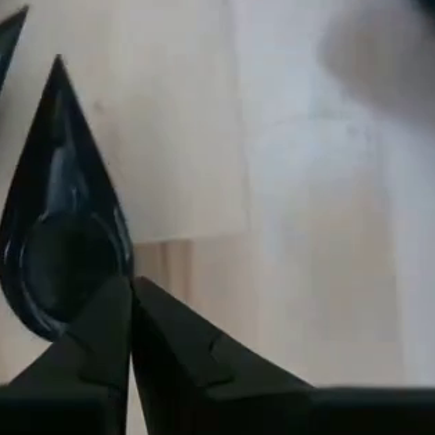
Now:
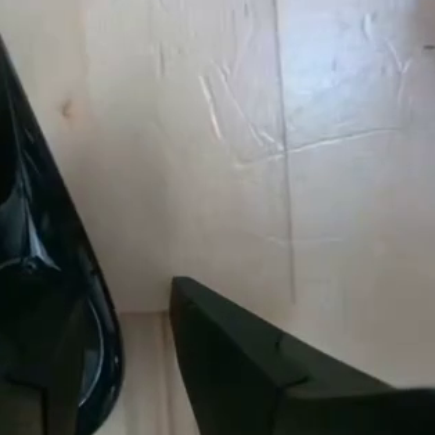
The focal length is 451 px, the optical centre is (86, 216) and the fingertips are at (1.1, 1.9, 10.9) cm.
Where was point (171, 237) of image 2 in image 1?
[169, 187]
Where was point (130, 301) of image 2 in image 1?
[141, 232]
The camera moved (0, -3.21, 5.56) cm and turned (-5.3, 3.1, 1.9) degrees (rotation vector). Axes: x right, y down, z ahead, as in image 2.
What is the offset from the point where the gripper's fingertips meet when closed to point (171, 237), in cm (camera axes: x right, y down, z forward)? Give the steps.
Match in image 1: (169, 187)
Lens distortion: small
Without the rotation = (169, 187) rotated by (5.3, -3.1, -1.9) degrees = (143, 143)
Disparity in y = 143 - 237 = -94 px
Pixels from centre = 143 - 216 = -73 px
Depth = (focal length * move down - pixels from centre * move ahead) / disparity = (451 * (-3.21) - (-73) * 5.56) / (-94) = (-1447.71 - (-405.88)) / (-94) = -1041.83 / (-94) = 11.1 cm
Right of the camera = (x - centre x) * depth / focal length = (171 - 86) * 11.1 / 451 = 2.1 cm
Down from the camera = (y - centre y) * depth / focal length = (237 - 216) * 11.1 / 451 = 0.5 cm
Offset = (right, down, depth) - fingertips = (2.1, 0.5, 11.1) - (1.1, 1.9, 10.9) = (1.0, -1.4, 0.2) cm
Between the fingers? maybe
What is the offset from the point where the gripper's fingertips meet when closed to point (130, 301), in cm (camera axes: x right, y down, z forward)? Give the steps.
Match in image 1: (141, 232)
Lens distortion: small
Without the rotation = (141, 232) rotated by (5.3, -3.1, -1.9) degrees = (116, 189)
Disparity in y = 189 - 301 = -112 px
Pixels from centre = 189 - 216 = -27 px
Depth = (focal length * move down - pixels from centre * move ahead) / disparity = (451 * (-3.21) - (-27) * 5.56) / (-112) = (-1447.71 - (-150.12)) / (-112) = -1297.59 / (-112) = 11.6 cm
Right of the camera = (x - centre x) * depth / focal length = (130 - 86) * 11.6 / 451 = 1.1 cm
Down from the camera = (y - centre y) * depth / focal length = (301 - 216) * 11.6 / 451 = 2.2 cm
Offset = (right, down, depth) - fingertips = (1.1, 2.2, 11.6) - (1.1, 1.9, 10.9) = (0.0, 0.3, 0.7) cm
Between the fingers? maybe
